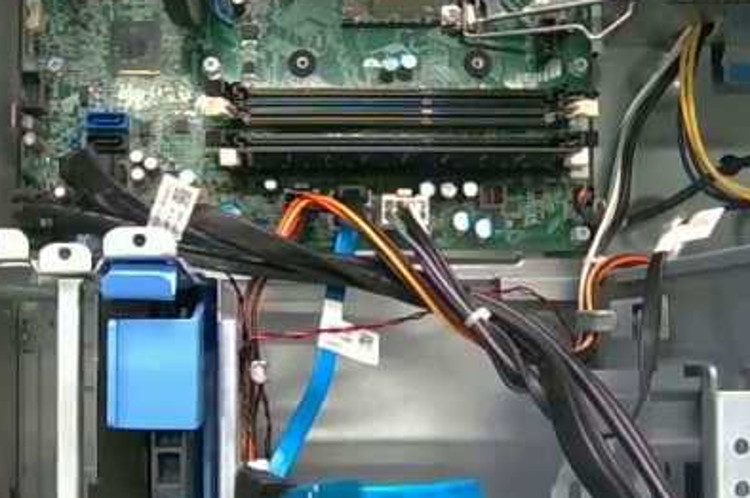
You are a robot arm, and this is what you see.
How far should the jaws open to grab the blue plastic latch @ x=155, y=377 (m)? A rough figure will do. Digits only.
0.02

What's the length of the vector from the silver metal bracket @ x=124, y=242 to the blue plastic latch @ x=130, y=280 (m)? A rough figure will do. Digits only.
0.01

